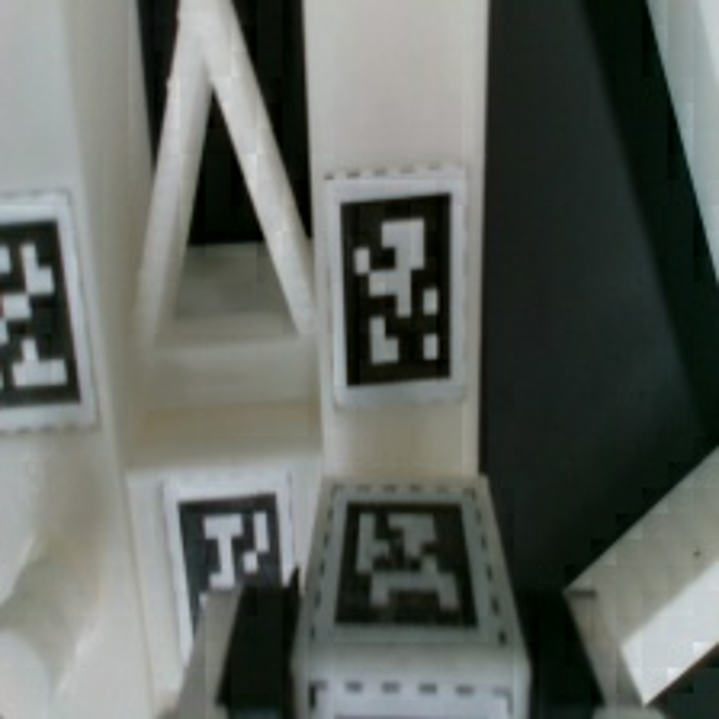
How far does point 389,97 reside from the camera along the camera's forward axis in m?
0.083

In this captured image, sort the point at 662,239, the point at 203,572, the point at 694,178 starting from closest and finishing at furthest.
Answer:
the point at 203,572 < the point at 694,178 < the point at 662,239

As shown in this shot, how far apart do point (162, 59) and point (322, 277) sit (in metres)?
0.116

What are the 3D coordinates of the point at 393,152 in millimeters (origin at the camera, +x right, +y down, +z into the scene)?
(5, -19, 85)

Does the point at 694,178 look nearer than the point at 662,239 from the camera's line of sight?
Yes

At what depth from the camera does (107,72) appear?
9.7cm

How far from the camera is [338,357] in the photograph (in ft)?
0.304

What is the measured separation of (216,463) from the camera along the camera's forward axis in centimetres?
9.9

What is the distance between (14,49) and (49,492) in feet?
0.153

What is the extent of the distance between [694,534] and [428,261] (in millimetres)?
168

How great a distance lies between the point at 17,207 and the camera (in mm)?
89

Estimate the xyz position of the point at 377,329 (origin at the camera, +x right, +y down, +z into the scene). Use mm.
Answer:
(2, -3, 91)

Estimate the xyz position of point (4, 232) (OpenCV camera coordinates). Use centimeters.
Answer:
(-6.4, -1.2, 9.0)

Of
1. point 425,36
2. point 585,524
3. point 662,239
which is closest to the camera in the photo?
point 425,36

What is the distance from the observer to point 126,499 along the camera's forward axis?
100mm

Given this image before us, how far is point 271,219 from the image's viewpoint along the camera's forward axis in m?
0.096

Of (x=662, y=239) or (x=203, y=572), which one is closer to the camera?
(x=203, y=572)

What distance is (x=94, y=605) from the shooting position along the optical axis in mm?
103

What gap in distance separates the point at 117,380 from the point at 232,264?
0.244 feet

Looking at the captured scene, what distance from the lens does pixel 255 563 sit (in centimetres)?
10.3

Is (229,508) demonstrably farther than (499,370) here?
No

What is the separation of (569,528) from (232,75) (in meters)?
0.180

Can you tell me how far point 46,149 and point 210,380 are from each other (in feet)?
0.119
